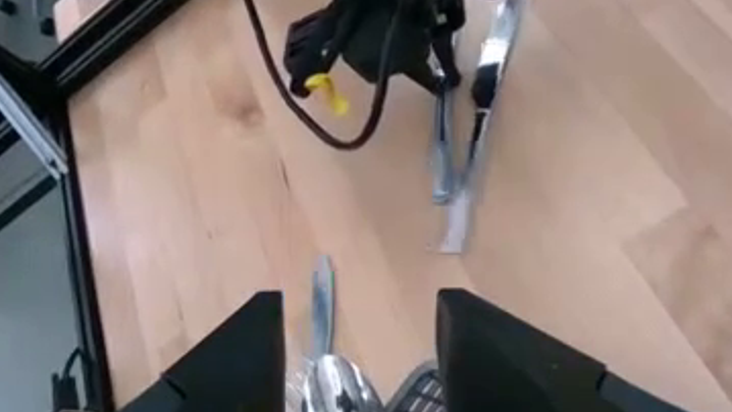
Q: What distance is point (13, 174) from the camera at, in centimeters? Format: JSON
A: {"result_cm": 230.5}
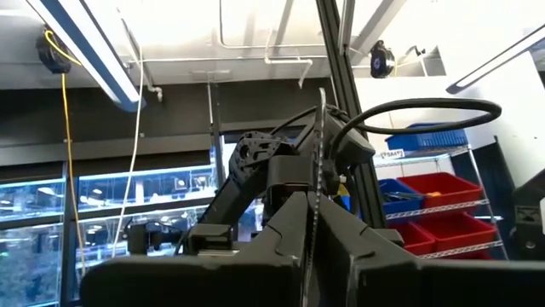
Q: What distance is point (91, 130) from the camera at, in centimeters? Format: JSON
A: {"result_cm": 287.7}
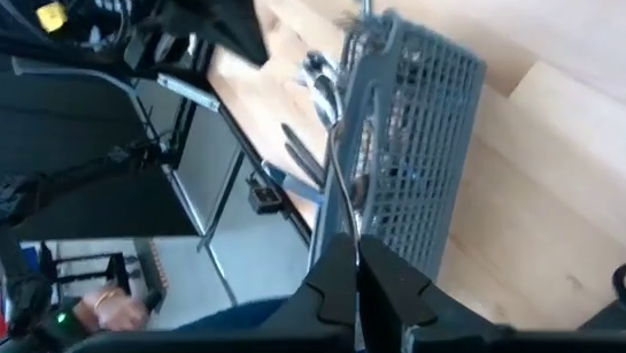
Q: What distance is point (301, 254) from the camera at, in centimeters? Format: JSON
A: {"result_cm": 200.2}
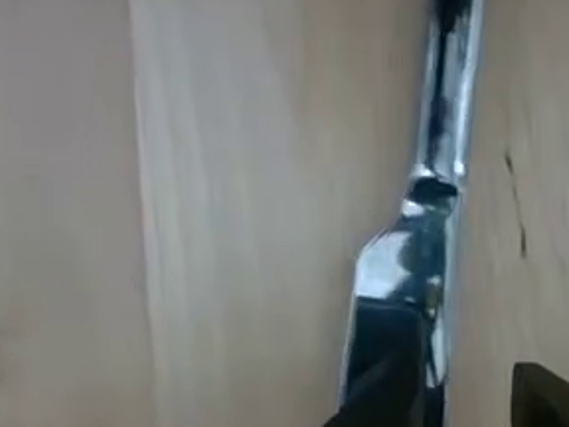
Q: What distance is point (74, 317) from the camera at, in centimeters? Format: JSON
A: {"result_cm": 13.6}
